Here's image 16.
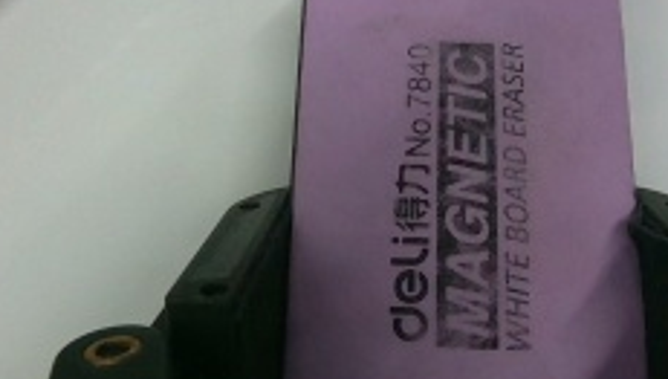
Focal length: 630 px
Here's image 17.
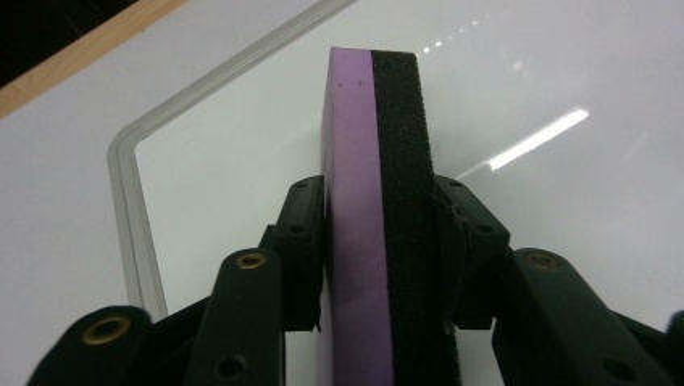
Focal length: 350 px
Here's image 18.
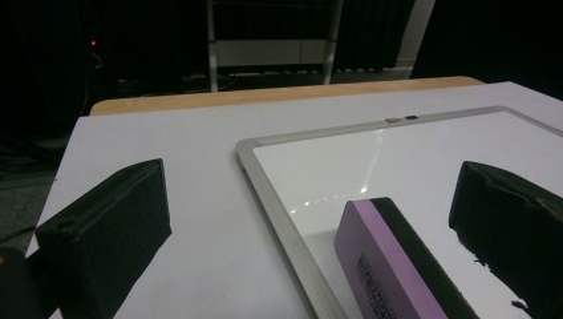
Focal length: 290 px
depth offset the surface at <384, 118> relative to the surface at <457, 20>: -83.7 cm
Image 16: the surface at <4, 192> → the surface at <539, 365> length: 12.4 cm
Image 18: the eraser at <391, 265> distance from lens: 14.4 cm
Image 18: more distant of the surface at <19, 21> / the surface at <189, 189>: The surface at <19, 21>
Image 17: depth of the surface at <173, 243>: 17.0 cm
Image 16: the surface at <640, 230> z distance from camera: 7.6 cm
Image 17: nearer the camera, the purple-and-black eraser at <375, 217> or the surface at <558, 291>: The surface at <558, 291>
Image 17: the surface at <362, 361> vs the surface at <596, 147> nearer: The surface at <362, 361>
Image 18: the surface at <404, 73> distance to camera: 270.8 cm
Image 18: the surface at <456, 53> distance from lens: 125.6 cm
